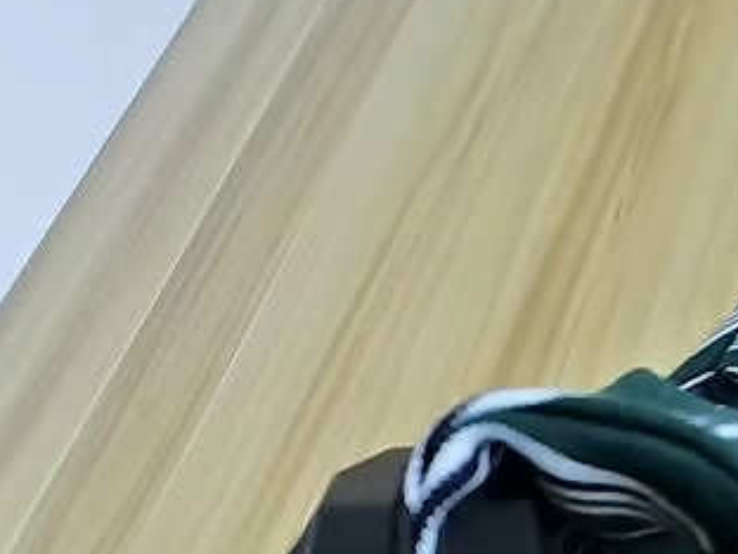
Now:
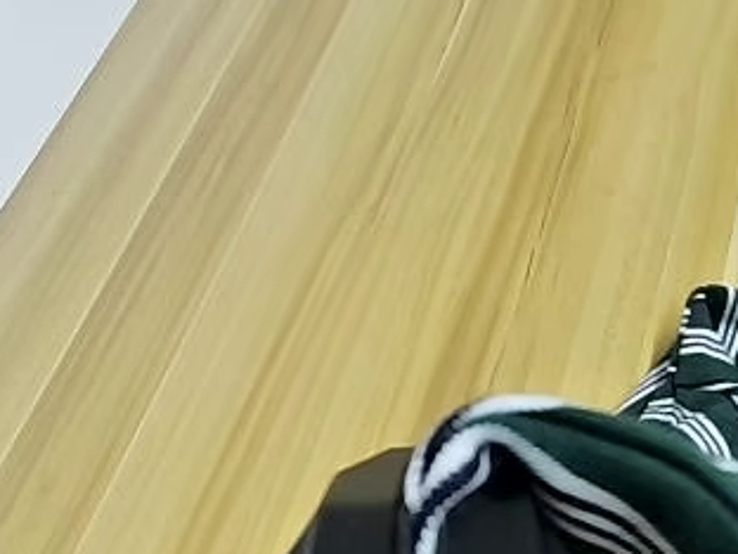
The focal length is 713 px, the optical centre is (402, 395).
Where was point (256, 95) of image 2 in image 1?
[345, 47]
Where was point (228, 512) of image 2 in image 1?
[318, 437]
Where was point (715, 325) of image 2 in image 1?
out of view
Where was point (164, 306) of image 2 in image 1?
[255, 249]
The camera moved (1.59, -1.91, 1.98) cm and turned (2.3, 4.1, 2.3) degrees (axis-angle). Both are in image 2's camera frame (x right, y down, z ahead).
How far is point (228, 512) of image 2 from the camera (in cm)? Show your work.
Match in image 1: (318, 437)
Lens distortion: small
Without the rotation = (318, 437) rotated by (-2.3, -4.1, -2.3) degrees = (268, 471)
Shift in y = 471 - 512 = -41 px
Pixels from centre = 471 - 395 = 76 px
Depth = (focal length · move down - pixels from centre · move ahead) / shift = (713 · (-1.91) - 76 · 1.98) / (-41) = (-1361.83 - 150.48) / (-41) = -1512.31 / (-41) = 36.9 cm
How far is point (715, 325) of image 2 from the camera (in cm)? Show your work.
Match in image 1: out of view, so can't triangulate
Estimated depth ≈ 26.6 cm
